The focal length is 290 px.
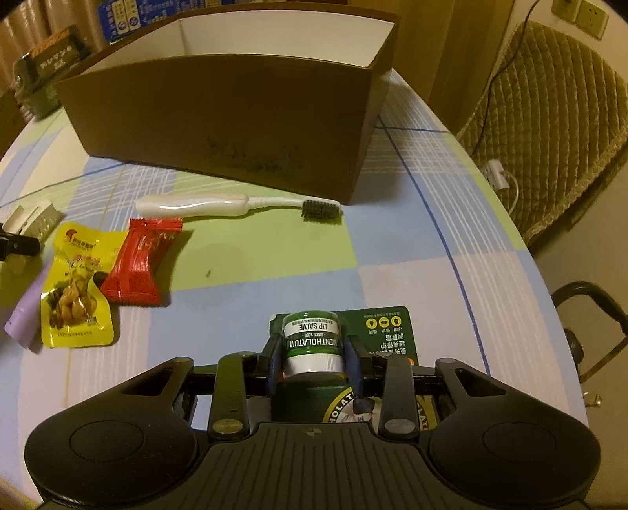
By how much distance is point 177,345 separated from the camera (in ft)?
0.556

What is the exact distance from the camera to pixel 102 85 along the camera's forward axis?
17.1cm

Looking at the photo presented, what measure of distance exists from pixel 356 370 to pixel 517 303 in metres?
0.167

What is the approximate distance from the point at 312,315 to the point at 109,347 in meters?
0.148

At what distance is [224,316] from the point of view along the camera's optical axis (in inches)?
7.14

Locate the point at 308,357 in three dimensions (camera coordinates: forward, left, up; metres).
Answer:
(0.125, 0.002, -0.038)

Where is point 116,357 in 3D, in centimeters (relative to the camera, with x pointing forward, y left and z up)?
(16.1, 13.4, -5.9)

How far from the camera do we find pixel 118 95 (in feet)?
0.593

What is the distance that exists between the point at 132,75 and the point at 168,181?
113mm

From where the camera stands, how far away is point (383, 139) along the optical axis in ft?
0.924

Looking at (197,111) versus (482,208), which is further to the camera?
(482,208)

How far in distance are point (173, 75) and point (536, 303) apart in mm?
329

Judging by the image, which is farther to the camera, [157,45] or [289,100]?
[157,45]

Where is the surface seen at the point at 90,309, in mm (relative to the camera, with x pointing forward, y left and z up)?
(165, 159, -27)

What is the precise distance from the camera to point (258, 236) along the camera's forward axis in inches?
8.43

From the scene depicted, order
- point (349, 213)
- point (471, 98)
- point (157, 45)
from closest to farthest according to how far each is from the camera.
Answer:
1. point (349, 213)
2. point (157, 45)
3. point (471, 98)

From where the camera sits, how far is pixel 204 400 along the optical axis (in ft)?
0.494

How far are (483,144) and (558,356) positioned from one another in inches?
28.47

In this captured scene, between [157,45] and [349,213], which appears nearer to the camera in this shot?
[349,213]

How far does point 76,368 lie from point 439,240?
29.4 centimetres

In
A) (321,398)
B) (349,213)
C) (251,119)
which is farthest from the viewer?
(349,213)

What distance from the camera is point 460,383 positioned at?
0.071 metres

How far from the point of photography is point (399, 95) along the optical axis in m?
0.339
